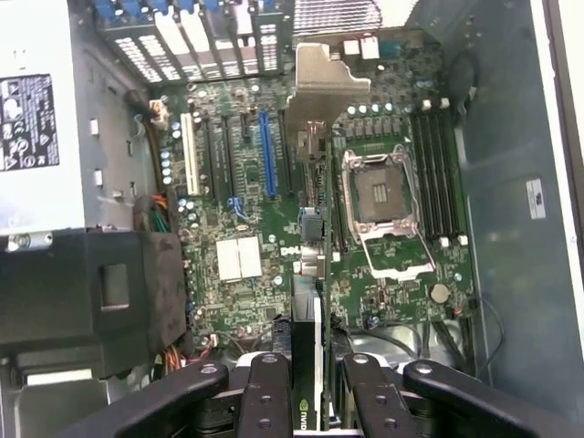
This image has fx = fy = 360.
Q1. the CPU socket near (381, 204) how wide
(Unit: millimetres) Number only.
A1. 79

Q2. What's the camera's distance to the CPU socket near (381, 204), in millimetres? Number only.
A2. 386

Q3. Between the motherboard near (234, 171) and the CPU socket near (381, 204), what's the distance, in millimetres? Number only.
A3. 163

